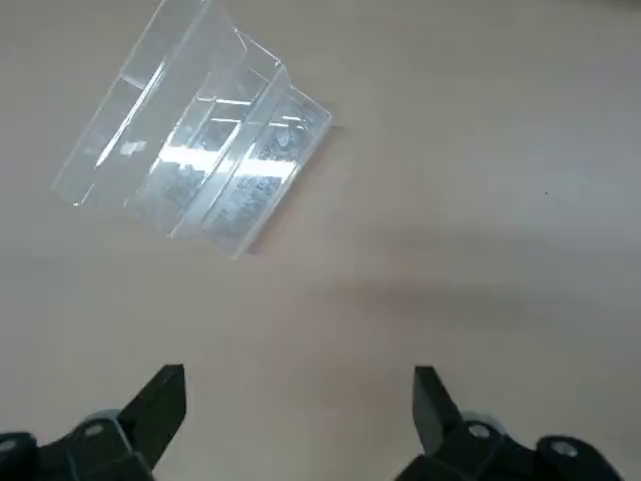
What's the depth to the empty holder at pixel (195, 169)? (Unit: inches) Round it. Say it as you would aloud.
eighteen inches
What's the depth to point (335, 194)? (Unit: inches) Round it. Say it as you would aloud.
twenty-three inches
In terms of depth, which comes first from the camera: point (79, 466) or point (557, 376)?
point (79, 466)
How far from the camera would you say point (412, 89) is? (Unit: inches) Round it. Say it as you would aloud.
twenty-two inches
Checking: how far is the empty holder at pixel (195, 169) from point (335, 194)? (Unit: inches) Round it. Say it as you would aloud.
eight inches
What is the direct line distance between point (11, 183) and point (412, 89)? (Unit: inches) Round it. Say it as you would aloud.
twenty-four inches
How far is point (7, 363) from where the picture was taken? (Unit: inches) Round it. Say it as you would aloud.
twenty-four inches
